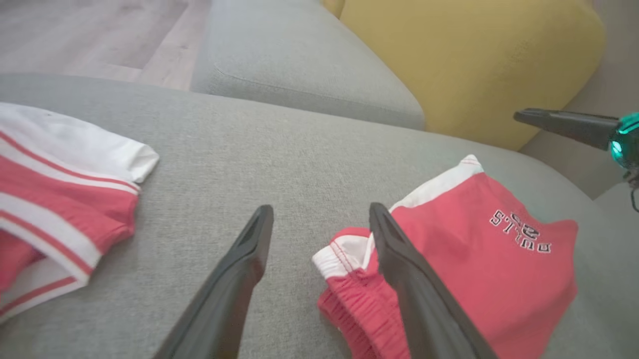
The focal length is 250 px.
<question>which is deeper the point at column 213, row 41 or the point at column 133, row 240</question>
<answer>The point at column 213, row 41 is further.</answer>
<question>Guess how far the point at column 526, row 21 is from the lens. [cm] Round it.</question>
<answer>That's 47 centimeters.</answer>
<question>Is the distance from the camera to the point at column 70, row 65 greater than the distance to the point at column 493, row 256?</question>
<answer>Yes</answer>
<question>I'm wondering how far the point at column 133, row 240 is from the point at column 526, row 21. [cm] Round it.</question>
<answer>approx 72 centimeters</answer>
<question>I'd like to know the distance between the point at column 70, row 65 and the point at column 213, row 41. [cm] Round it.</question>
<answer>I'd say 73 centimeters.</answer>
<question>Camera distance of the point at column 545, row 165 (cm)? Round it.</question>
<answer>Depth: 56 centimeters.</answer>
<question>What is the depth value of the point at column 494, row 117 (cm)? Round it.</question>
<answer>58 centimeters from the camera.</answer>
